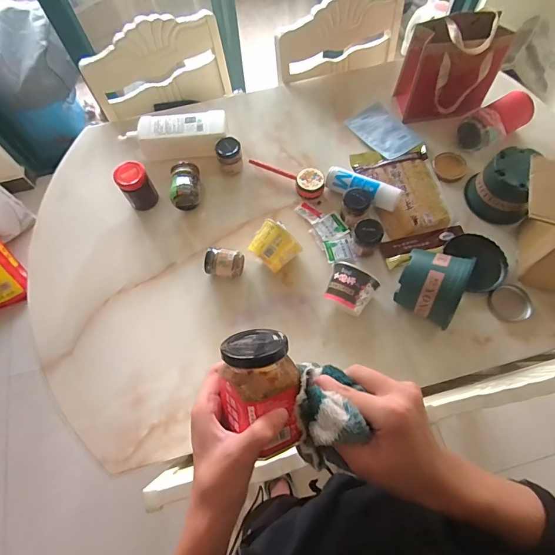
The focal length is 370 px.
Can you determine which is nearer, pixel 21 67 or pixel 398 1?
pixel 398 1

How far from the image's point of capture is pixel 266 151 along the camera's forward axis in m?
0.91

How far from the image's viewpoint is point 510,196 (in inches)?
29.62

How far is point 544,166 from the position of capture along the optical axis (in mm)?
627

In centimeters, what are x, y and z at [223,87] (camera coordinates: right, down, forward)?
(-16.3, -56.8, 110.5)

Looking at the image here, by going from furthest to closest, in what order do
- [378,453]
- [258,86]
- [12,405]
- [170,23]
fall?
[258,86] > [12,405] > [170,23] > [378,453]

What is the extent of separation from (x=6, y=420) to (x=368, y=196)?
1538 mm

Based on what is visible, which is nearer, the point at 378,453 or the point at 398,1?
the point at 378,453

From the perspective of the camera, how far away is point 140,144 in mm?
857

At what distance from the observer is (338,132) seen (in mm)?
907

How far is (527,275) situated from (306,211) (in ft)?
1.54

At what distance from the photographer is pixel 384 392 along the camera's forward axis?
30.5 centimetres

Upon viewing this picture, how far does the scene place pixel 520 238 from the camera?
77.4cm

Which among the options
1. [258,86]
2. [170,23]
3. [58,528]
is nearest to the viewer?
[170,23]

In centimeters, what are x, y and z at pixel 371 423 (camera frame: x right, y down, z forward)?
(7.4, 11.5, 29.1)

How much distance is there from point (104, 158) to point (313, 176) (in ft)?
1.66

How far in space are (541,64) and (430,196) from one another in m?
1.50

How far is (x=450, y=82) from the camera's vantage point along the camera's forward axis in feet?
2.66

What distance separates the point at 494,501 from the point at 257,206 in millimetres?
686

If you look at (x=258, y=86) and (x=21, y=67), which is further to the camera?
(x=258, y=86)

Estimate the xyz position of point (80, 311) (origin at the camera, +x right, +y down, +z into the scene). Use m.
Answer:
(-0.403, 0.070, 0.752)

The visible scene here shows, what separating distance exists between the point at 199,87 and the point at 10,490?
4.942 feet

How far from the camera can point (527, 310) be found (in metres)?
0.73
